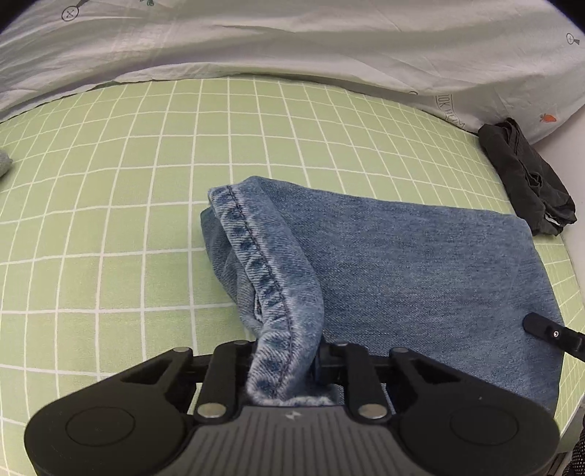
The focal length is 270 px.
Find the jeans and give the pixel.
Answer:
(402, 264)

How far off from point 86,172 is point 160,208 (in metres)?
0.104

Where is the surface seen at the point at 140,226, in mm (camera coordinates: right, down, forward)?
(-127, -34, 202)

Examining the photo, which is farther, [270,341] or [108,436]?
[270,341]

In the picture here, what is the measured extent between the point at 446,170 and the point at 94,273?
0.477 metres

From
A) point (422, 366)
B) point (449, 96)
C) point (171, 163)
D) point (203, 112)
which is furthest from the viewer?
point (449, 96)

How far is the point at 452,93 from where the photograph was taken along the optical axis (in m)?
0.387

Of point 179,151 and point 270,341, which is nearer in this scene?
point 270,341

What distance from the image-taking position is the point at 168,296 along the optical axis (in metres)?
0.187

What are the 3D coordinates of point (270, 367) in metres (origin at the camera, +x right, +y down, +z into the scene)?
(-0.008, 0.036, 0.094)

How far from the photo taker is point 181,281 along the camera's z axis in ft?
0.637

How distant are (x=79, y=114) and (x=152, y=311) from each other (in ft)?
0.965

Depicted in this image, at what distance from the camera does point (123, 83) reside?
27.5 centimetres

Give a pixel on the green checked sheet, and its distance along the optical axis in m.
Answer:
[121,205], 0.204 m

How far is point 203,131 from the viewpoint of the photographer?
26.4 cm

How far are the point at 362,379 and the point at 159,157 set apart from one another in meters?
0.264

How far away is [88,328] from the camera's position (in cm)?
15.7

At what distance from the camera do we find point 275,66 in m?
0.332

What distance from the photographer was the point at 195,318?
18.6cm
